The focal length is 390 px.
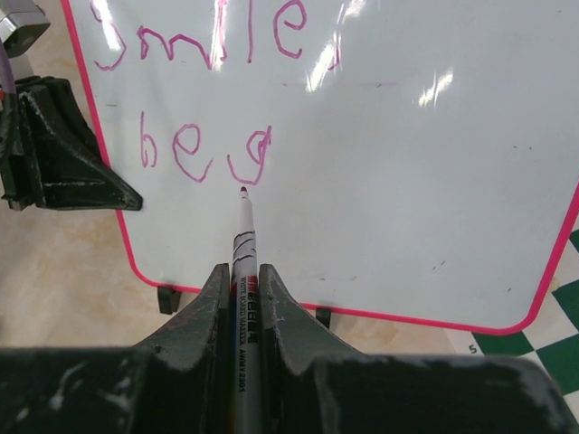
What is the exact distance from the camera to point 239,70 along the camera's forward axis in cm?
26.2

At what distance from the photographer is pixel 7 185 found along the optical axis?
0.293m

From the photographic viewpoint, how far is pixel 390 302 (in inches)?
12.85

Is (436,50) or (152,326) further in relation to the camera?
(152,326)

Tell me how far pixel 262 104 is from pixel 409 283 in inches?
6.98

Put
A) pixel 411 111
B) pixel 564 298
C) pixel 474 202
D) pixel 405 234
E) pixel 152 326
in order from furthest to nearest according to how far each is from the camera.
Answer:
pixel 152 326 > pixel 564 298 > pixel 405 234 > pixel 474 202 > pixel 411 111

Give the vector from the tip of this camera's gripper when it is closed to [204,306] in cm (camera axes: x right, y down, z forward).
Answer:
(-0.6, 0.1, -5.2)

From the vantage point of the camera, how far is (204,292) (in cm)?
10.7

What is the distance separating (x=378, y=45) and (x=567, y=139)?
0.123 meters

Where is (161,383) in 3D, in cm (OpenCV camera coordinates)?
(-1.1, 1.5, 3.3)

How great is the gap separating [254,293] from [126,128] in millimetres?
244

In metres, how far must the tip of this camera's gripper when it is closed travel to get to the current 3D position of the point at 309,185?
0.155

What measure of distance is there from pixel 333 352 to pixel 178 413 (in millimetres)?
37

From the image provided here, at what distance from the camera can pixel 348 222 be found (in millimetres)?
301

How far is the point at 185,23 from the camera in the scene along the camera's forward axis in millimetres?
255

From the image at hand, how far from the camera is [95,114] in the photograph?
306mm

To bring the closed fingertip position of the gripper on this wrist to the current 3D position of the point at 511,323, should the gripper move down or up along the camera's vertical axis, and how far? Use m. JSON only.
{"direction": "down", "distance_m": 0.060}

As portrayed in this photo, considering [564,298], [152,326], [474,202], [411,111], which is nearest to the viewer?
[411,111]

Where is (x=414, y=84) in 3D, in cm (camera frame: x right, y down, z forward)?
(7.5, -8.0, 24.2)

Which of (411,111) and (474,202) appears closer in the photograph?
(411,111)

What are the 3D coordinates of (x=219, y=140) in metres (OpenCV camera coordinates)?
(-0.053, -0.057, 0.292)

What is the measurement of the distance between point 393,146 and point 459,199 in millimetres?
57

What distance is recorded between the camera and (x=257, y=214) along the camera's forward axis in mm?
317

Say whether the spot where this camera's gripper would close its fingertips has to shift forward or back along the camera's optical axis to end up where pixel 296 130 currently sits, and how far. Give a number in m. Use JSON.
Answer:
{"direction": "forward", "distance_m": 0.126}

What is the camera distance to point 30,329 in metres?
0.410

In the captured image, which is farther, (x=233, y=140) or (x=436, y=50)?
(x=233, y=140)

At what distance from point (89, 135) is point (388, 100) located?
246mm
